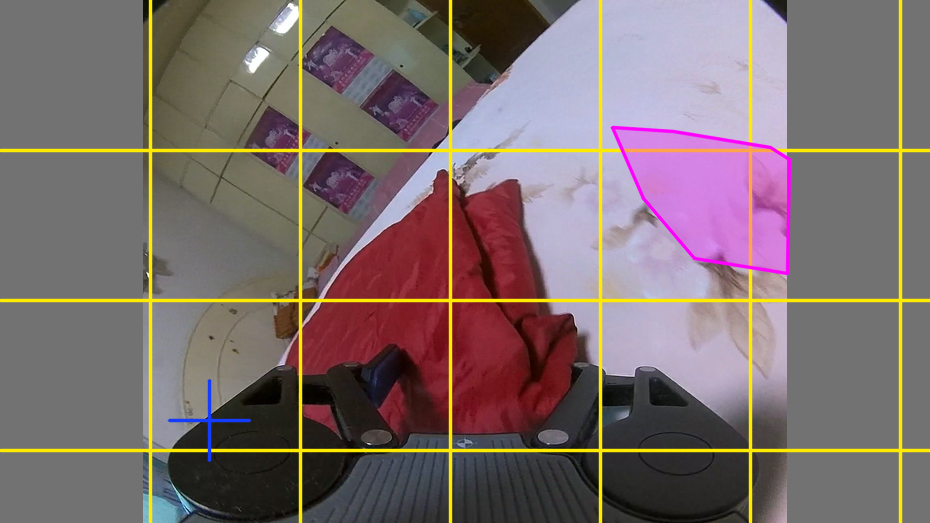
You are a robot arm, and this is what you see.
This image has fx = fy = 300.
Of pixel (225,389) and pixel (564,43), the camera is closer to pixel (564,43).
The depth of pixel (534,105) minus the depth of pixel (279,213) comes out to -6.0ft.
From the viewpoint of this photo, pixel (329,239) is 7.9ft away.
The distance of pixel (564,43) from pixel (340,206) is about 7.6ft.
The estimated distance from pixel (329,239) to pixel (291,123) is 3.5ft.
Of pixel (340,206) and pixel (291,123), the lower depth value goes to pixel (291,123).
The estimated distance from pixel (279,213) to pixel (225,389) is 5.2ft.
